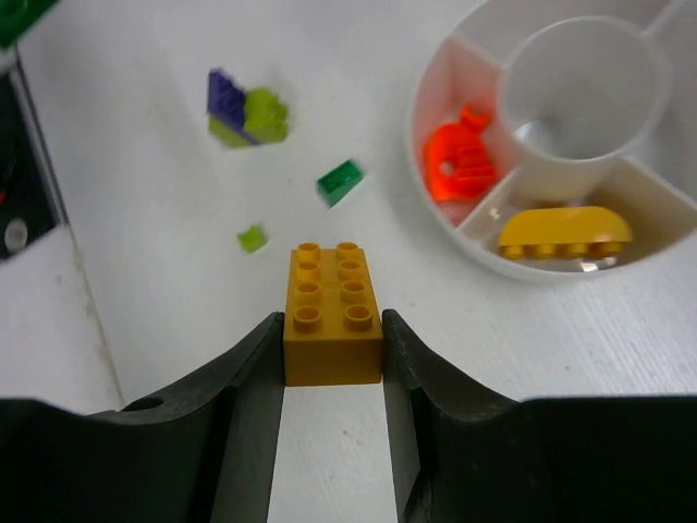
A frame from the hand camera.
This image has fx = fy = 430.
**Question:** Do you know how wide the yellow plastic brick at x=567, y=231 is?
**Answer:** For the yellow plastic brick at x=567, y=231, the width is 1.0 inches.

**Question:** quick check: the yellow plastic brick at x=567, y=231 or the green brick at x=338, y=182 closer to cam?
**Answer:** Comparing the yellow plastic brick at x=567, y=231 with the green brick at x=338, y=182, the nearer to the camera is the yellow plastic brick.

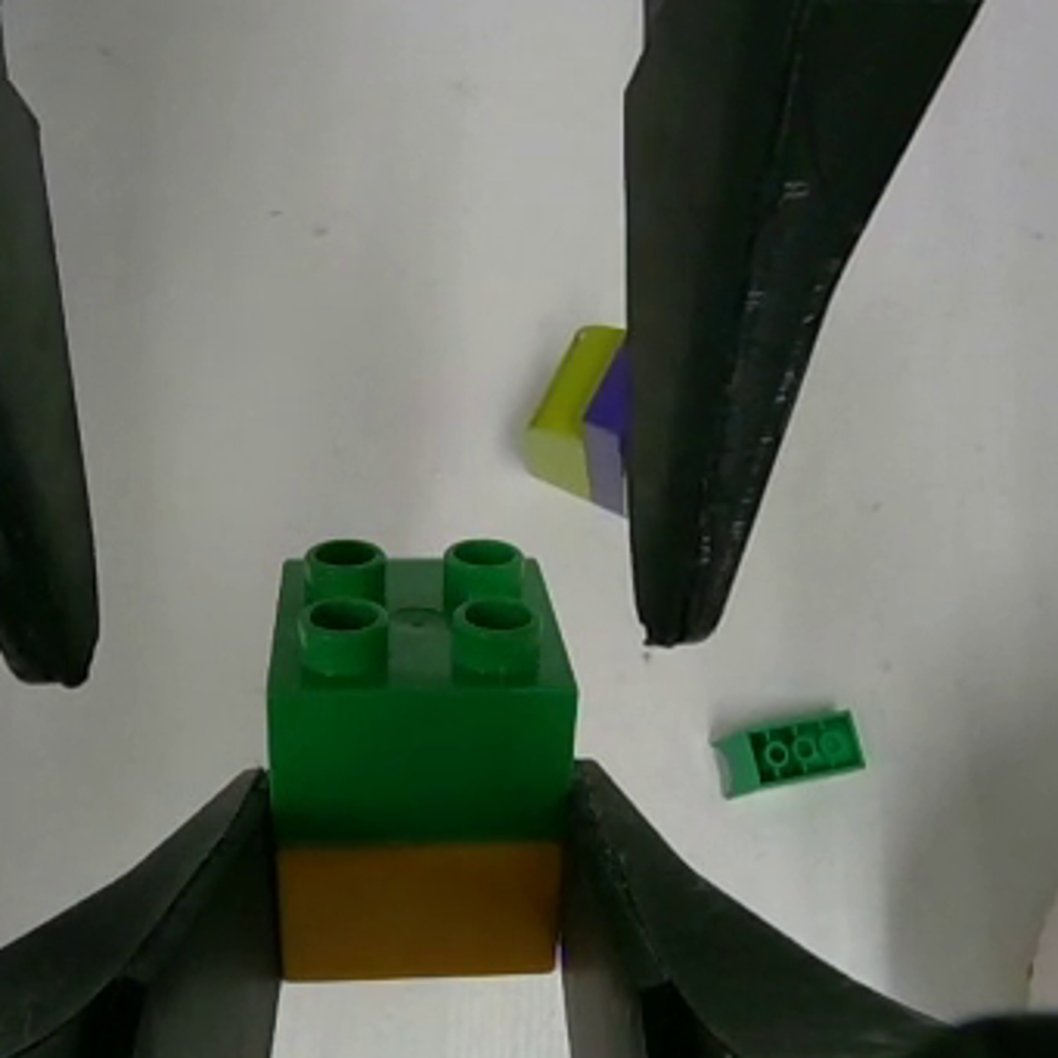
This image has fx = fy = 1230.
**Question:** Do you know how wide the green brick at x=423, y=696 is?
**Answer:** For the green brick at x=423, y=696, the width is 1.2 inches.

